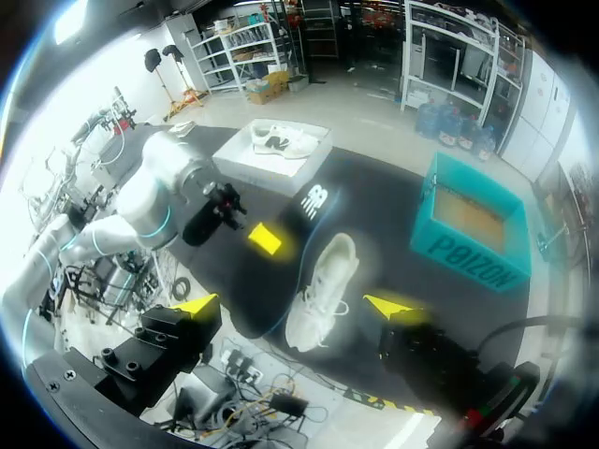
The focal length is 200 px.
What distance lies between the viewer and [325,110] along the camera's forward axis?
2.347 m

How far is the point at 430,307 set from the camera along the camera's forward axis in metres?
0.395

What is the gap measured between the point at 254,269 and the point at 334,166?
0.555 metres

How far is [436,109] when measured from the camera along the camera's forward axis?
1.488m

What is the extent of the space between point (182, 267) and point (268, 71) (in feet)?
11.769

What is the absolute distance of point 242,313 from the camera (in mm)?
244

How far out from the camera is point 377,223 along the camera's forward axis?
0.547 m

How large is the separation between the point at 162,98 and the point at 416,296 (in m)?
5.188

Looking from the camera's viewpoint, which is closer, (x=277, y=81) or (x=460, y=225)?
(x=460, y=225)

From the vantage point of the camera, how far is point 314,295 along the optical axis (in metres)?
0.390

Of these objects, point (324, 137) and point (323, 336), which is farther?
point (324, 137)

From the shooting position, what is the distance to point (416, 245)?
45.9 cm

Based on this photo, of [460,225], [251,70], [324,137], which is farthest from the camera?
[251,70]

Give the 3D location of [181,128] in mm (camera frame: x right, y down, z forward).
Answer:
(-785, -687, 1100)

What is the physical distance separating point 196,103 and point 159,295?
450.3 centimetres

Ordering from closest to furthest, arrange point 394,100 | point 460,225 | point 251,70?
point 460,225, point 394,100, point 251,70

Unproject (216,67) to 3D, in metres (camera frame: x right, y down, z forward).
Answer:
(-1.863, -3.867, 3.379)

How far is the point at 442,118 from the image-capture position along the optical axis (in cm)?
149.9

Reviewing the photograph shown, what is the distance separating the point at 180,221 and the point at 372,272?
0.453m

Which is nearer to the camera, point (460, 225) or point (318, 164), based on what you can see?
point (460, 225)

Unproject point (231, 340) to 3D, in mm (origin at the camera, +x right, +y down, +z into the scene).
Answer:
(-376, 692, 1024)

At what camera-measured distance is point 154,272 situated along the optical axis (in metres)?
1.464
